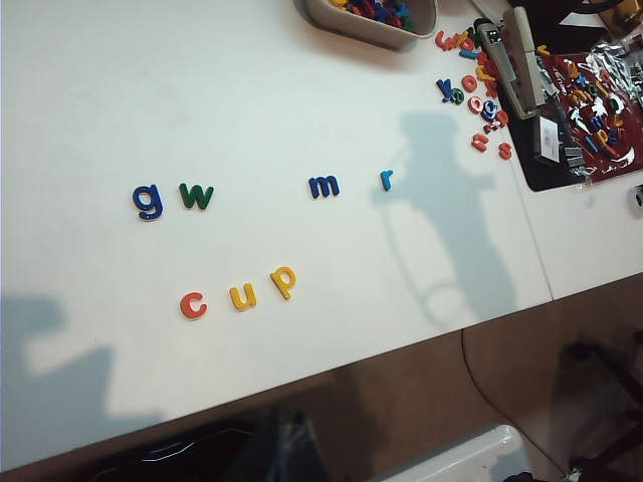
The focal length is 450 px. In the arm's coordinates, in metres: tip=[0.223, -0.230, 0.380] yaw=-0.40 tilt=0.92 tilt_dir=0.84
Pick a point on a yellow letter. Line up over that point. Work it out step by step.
Yellow letter: at (282, 285)
Going straight down, the gripper lands at: (151, 407)
Error right in the picture ≈ 0.109 m
Error up in the picture ≈ 0.121 m
Picture right, in the arm's axes = (cos(yaw), sin(yaw)) = (cos(-0.40), sin(-0.40)) = (0.921, -0.389)
Picture up, in the arm's axes = (-sin(yaw), cos(yaw)) = (0.389, 0.921)
Move = error right × picture right + error up × picture up = 0.109 × (0.921, -0.389) + 0.121 × (0.389, 0.921) = (0.147, 0.069) m
New position = tip + move = (0.223, -0.230) + (0.147, 0.069) = (0.370, -0.161) m
Distance to move = √(0.147² + 0.069²) = 0.162 m
Lined up before the move (within 0.02 m)? 0.162 ≥ 0.02, so no
